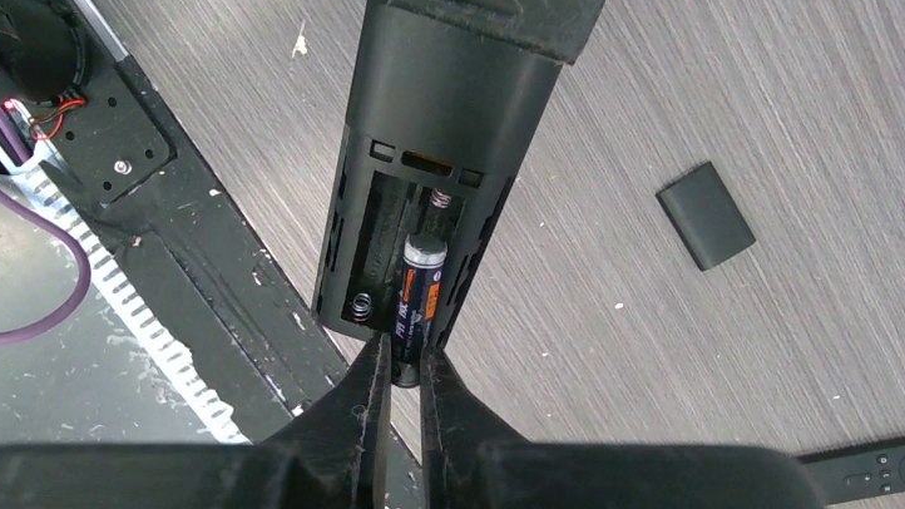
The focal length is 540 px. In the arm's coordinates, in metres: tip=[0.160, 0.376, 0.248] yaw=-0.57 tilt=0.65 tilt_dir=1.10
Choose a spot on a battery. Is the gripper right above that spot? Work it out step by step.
Battery: at (423, 250)
Going straight down, the gripper lands at: (439, 235)
Gap right in the image ≈ 0.006 m, after correcting for the viewing angle (in raw pixels, the point is left of the landing spot)
Gap up in the image ≈ 0.031 m, after correcting for the viewing angle (in raw pixels, the point is below the landing spot)
Image right, in the arm's axes = (cos(yaw), sin(yaw)) = (cos(-0.57), sin(-0.57)) = (0.842, -0.540)
Image up, in the arm's axes = (-sin(yaw), cos(yaw)) = (0.540, 0.842)
Move = gap right · image right + gap up · image up = 0.006 · (0.842, -0.540) + 0.031 · (0.540, 0.842) = (0.022, 0.023) m
Target = tip + move = (0.160, 0.376) + (0.022, 0.023) = (0.182, 0.399) m
Length of the move = √(0.022² + 0.023²) = 0.032 m
Lined up (within 0.02 m)? 0.032 ≥ 0.02, so no
